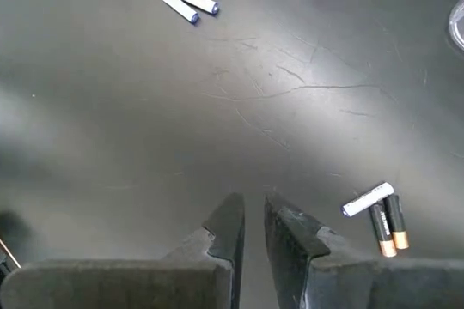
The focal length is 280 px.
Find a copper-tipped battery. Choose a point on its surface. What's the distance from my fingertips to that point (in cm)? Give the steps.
Where the fingertips would meet: pixel (250, 205), depth ~ 10.9 cm
Copper-tipped battery: pixel (392, 202), depth ~ 23.4 cm
Ahead = object depth - fingertip depth = 23.4 - 10.9 = 12.5 cm
Right of the fingertips ~ 13.2 cm
Down from the fingertips ~ 2.0 cm
Straight-line distance = sqrt(ahead**2 + right**2 + down**2) = sqrt(12.5**2 + 13.2**2 + 2.0**2) = 18.3 cm
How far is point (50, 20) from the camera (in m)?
0.323
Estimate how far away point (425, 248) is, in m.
0.231
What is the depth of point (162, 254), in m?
0.287
